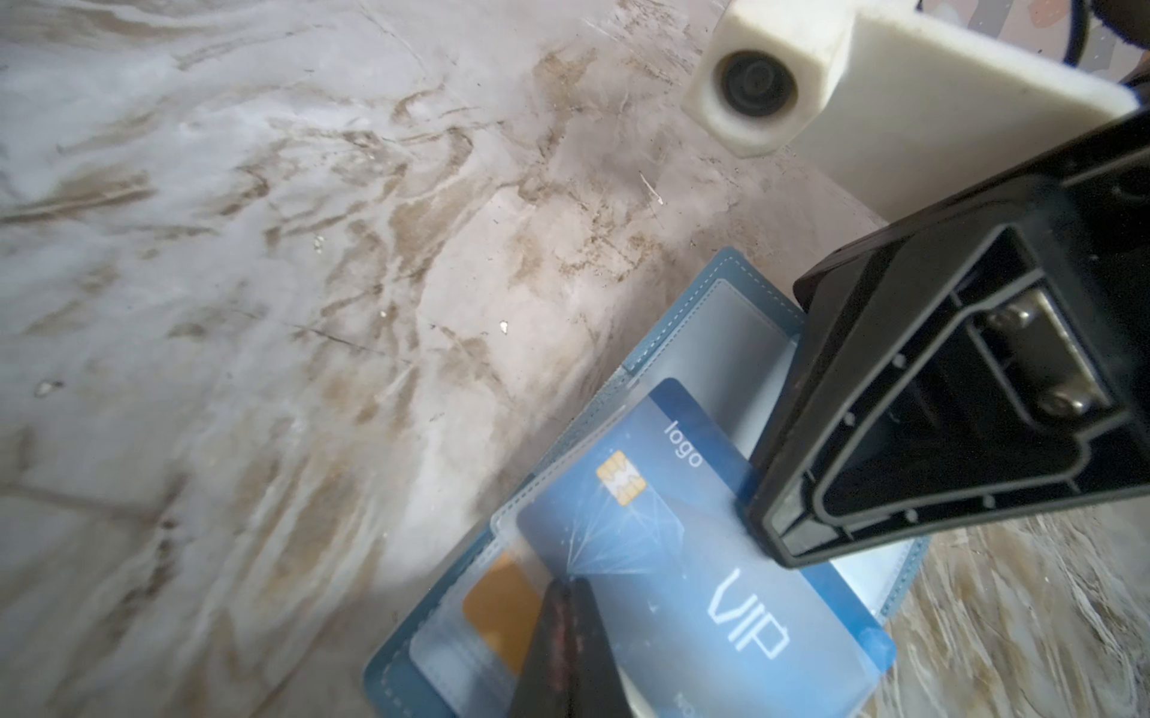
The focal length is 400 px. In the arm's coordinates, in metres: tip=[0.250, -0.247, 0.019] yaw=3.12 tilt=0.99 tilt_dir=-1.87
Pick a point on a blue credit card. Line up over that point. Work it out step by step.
Blue credit card: at (678, 597)
Where the gripper would land: (552, 601)
Offset right in the picture ≈ 0.022 m
Offset up in the picture ≈ 0.000 m
Picture right, in the arm's axes = (cos(yaw), sin(yaw)) = (cos(3.12), sin(3.12)) = (-1.000, 0.022)
Picture up, in the arm's axes = (-sin(yaw), cos(yaw)) = (-0.022, -1.000)
Move = offset right × picture right + offset up × picture up = 0.022 × (-1.000, 0.022) + 0.000 × (-0.022, -1.000) = (-0.022, 0.000) m
Target = tip + move = (0.250, -0.247) + (-0.022, 0.000) = (0.228, -0.247) m
Distance to move = √((-0.022)² + 0.000²) = 0.022 m
Lined up to begin with (within 0.02 m)? 0.022 ≥ 0.02, so no
